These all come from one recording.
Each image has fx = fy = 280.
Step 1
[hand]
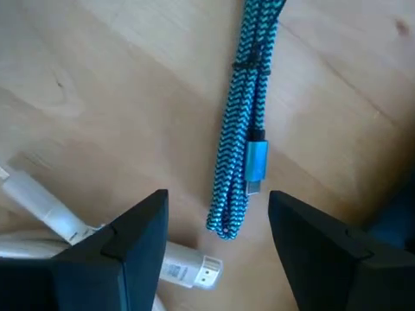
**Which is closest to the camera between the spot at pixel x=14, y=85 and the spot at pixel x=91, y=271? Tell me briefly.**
The nearer one is the spot at pixel x=91, y=271.

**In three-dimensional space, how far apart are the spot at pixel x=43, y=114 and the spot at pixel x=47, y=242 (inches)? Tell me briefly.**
That's roughly 2 inches.

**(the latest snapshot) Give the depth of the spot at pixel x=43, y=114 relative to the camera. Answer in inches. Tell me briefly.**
Approximately 5 inches.

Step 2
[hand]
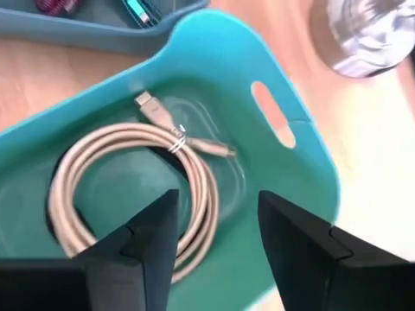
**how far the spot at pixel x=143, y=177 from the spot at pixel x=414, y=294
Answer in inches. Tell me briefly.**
10 inches or so.

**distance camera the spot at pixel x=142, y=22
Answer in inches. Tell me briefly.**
Estimated at 11 inches.

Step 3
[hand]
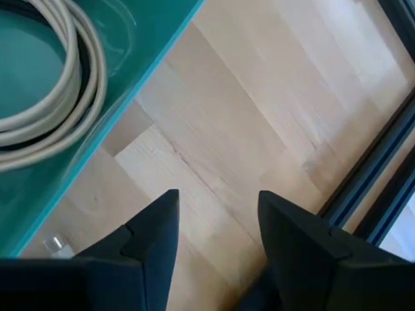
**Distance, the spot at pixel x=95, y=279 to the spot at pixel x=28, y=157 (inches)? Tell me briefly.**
7 inches

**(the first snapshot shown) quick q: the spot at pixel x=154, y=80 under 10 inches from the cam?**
Yes.

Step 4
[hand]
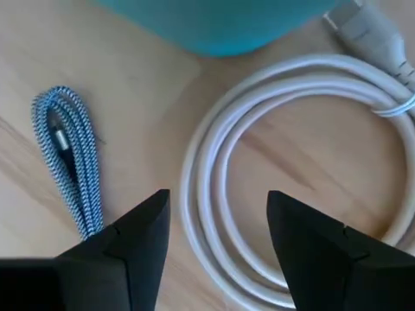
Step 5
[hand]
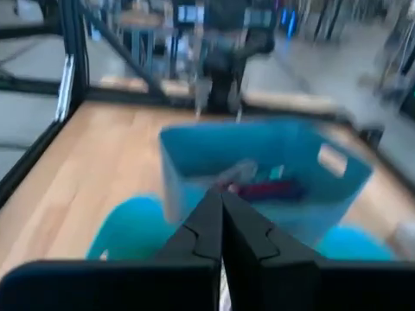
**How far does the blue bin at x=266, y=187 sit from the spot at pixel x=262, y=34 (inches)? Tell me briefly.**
I'd say 12 inches.

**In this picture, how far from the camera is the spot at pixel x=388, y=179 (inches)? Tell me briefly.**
Depth: 24 inches.

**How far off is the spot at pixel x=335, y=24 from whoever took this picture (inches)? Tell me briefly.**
It's roughly 195 inches from the lens.

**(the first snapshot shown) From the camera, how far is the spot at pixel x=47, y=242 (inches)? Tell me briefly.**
5 inches.

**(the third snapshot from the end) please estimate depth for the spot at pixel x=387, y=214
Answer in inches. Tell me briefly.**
It's 13 inches away.

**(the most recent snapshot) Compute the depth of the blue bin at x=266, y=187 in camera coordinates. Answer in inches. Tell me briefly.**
Estimated at 19 inches.

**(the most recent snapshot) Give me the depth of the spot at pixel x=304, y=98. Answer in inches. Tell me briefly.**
About 36 inches.

